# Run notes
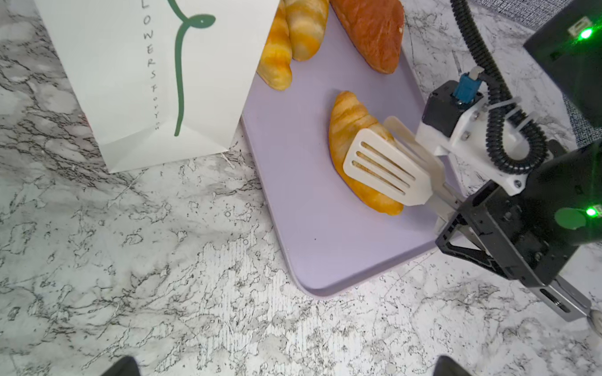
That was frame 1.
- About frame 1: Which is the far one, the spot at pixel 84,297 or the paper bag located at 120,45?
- the spot at pixel 84,297
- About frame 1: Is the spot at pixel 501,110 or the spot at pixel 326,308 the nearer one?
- the spot at pixel 501,110
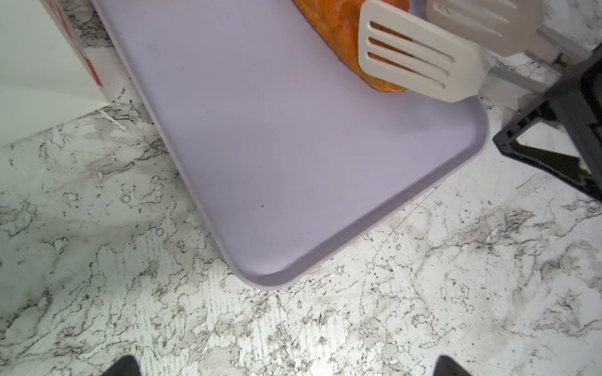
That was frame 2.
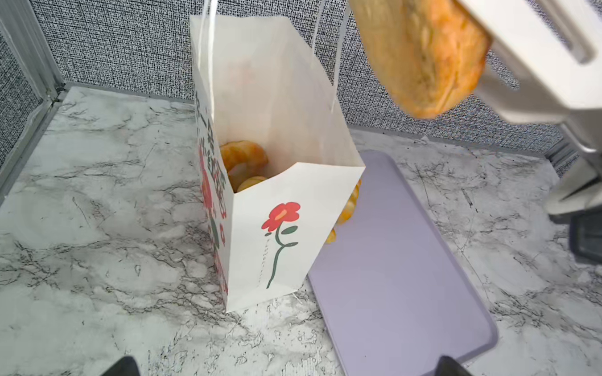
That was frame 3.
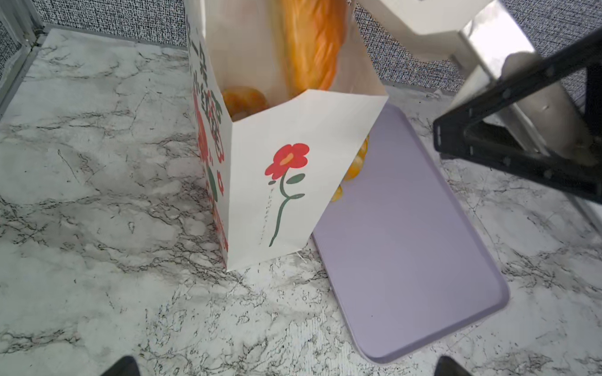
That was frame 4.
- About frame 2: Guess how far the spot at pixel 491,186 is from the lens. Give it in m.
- roughly 0.298 m
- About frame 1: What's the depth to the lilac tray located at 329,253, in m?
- roughly 0.315 m
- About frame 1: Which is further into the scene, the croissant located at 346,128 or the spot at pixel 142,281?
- the croissant located at 346,128
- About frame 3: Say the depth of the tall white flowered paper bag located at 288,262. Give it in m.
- roughly 0.352 m
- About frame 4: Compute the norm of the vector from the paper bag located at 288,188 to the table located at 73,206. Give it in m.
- roughly 0.308 m
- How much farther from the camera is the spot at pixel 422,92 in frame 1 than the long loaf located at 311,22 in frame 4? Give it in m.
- 0.285 m
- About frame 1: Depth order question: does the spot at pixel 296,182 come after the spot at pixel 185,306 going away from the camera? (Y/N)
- Y
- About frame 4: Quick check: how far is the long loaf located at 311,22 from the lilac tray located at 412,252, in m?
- roughly 0.377 m
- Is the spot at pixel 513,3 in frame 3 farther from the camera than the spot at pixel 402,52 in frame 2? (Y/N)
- N
